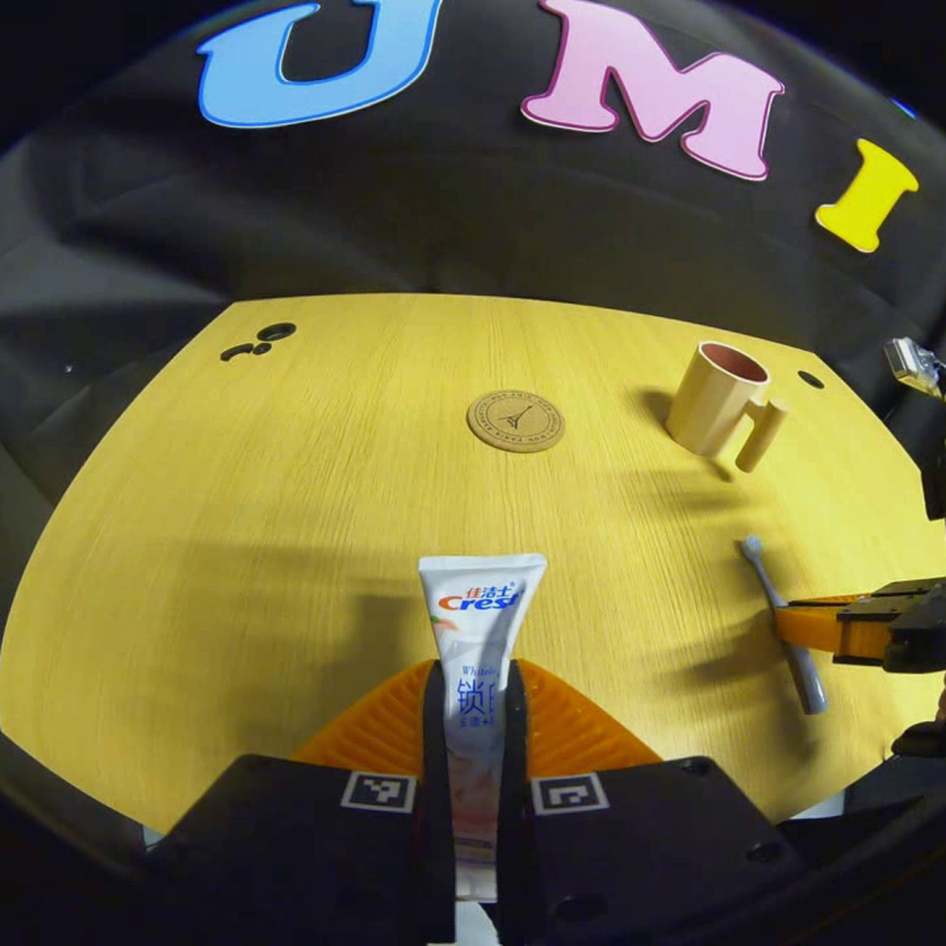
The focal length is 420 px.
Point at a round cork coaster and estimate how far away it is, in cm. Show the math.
Location: (517, 422)
Endpoints: (465, 421), (564, 421)
Size in pixels = 564 − 465 = 99 px
Real size ≈ 9.5 cm
Distance from the camera = focal length × real size ÷ size in pixels = 420 × 9.5 ÷ 99 = 40.3 cm
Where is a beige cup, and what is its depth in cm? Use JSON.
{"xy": [716, 401], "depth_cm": 33.8}
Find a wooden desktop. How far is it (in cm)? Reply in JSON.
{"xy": [272, 526], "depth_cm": 27.7}
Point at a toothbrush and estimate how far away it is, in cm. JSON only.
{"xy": [771, 591], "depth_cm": 27.4}
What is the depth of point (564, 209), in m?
0.432
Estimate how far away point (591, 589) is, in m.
0.272
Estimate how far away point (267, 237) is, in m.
0.425
